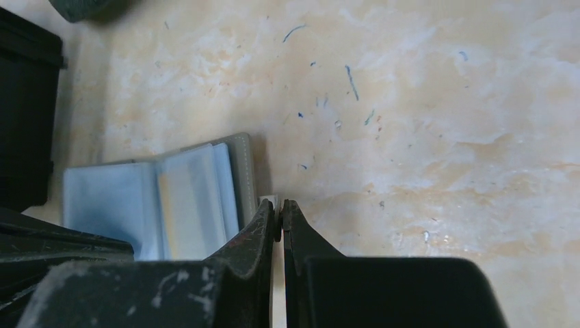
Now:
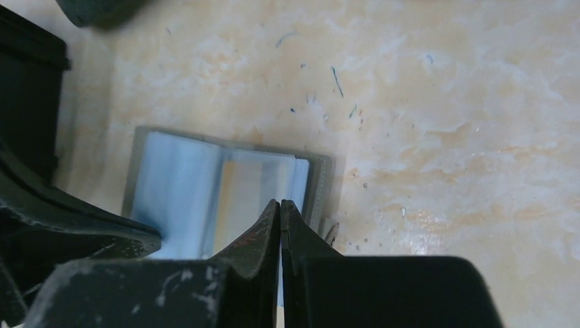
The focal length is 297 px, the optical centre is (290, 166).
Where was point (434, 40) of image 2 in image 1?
[469, 33]
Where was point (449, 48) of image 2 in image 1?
[488, 42]
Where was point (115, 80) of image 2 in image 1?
[111, 80]
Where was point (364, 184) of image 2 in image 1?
[381, 203]
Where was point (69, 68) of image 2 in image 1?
[65, 67]
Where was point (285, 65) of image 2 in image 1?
[293, 64]
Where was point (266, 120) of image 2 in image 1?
[270, 126]
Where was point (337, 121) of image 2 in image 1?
[351, 129]
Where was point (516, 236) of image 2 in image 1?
[567, 273]
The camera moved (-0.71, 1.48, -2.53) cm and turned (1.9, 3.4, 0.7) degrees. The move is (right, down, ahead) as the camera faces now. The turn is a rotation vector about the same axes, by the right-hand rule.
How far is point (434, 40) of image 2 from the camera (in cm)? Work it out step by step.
In image 1: (469, 33)
Lens distortion: small
With the camera's turn undone = (469, 33) rotated by (-1.9, -3.4, -0.7) degrees = (442, 47)
Parallax in x = 442 − 434 = 8 px, too small to triangulate
Depth by eye ≈ 20.8 cm
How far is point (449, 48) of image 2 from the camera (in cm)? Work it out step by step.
In image 1: (488, 42)
Lens distortion: small
With the camera's turn undone = (488, 42) rotated by (-1.9, -3.4, -0.7) degrees = (460, 55)
Parallax in x = 460 − 449 = 11 px
Pixels from centre = 460 − 290 = 170 px
Depth = (focal length × move right − pixels from centre × move ahead) / parallax = (297 × (-0.71) − 170 × (-2.53)) / 11 = (-210.87 − (-430.1)) / 11 = 219.23 / 11 = 19.9 cm
